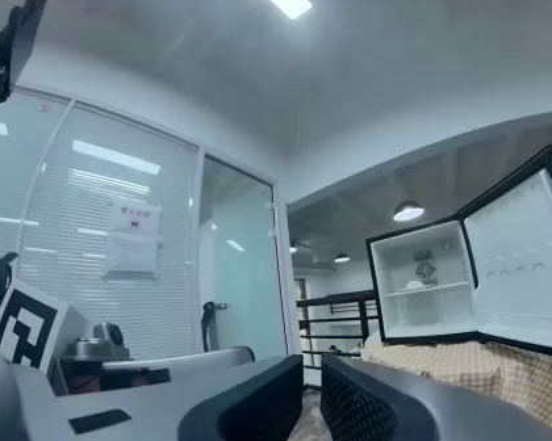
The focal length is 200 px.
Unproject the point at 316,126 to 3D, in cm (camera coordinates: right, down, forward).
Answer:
(46.4, -118.1, 239.9)

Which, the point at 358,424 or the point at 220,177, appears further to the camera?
the point at 220,177

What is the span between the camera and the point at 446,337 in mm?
474

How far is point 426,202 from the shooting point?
9.840ft

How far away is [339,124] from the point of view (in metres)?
2.15

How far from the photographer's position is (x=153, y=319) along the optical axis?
106.2 centimetres

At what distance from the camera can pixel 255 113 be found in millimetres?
2490

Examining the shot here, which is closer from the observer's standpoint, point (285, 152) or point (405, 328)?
point (405, 328)

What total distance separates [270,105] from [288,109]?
23.7cm

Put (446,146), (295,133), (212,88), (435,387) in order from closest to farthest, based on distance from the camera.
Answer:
(435,387) → (446,146) → (212,88) → (295,133)

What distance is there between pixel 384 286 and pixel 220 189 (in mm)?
1636

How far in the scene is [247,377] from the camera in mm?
64

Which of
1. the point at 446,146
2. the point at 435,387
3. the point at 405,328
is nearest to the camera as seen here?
the point at 435,387

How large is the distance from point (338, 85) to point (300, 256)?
3.15 metres

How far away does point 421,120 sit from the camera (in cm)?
150.2

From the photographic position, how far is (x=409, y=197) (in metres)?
2.90

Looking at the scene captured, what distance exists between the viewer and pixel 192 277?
1353 millimetres

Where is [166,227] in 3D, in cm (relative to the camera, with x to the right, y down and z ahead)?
(-76.1, 3.0, 133.8)

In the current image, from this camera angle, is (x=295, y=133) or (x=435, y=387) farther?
(x=295, y=133)

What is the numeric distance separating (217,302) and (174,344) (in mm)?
500

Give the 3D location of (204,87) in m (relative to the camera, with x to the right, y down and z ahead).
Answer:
(-0.784, -1.430, 1.991)

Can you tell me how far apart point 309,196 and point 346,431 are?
226.1 centimetres

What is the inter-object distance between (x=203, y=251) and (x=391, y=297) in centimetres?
140.7
